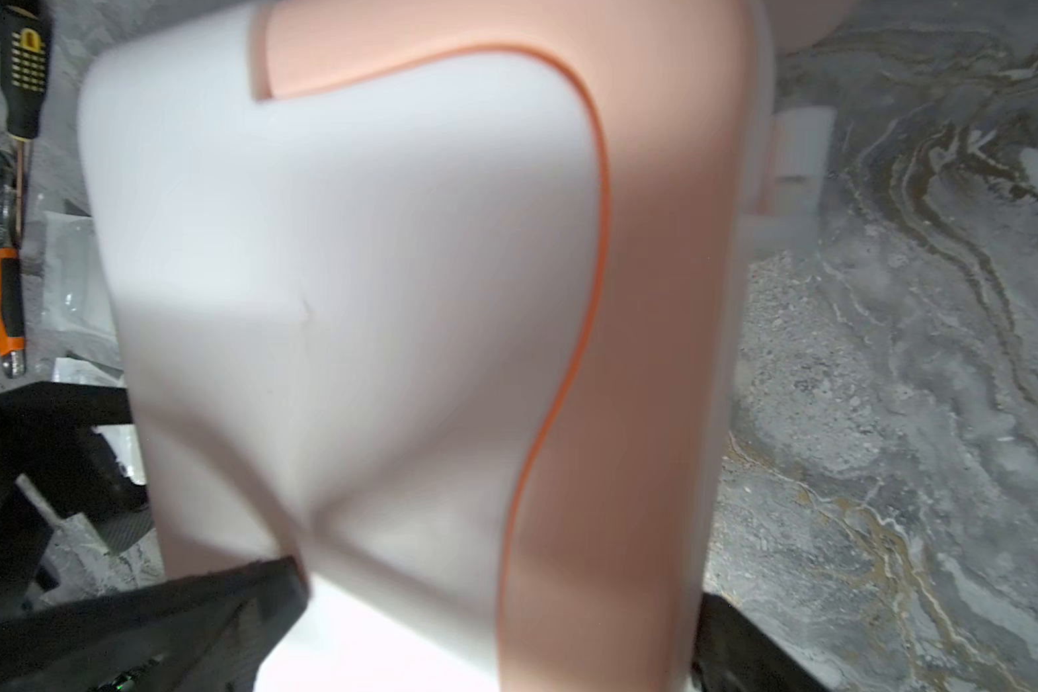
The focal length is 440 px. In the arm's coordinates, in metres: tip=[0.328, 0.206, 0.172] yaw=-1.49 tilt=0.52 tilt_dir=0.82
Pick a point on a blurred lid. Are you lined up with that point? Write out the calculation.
Blurred lid: at (347, 291)
Going straight down, the gripper lands at: (587, 445)
Offset right in the image ≈ -0.018 m
Offset up in the image ≈ 0.065 m
Image right, in the arm's axes = (cos(yaw), sin(yaw)) = (cos(-1.49), sin(-1.49)) = (0.081, -0.997)
Image up, in the arm's axes = (-sin(yaw), cos(yaw)) = (0.997, 0.081)
Move = offset right * image right + offset up * image up = -0.018 * (0.081, -0.997) + 0.065 * (0.997, 0.081) = (0.063, 0.023) m
Goal = tip + move = (0.328, 0.206) + (0.063, 0.023) = (0.391, 0.229) m
Distance to move = sqrt(0.063^2 + 0.023^2) = 0.067 m
Lined up (within 0.02 m)? 0.067 >= 0.02, so no
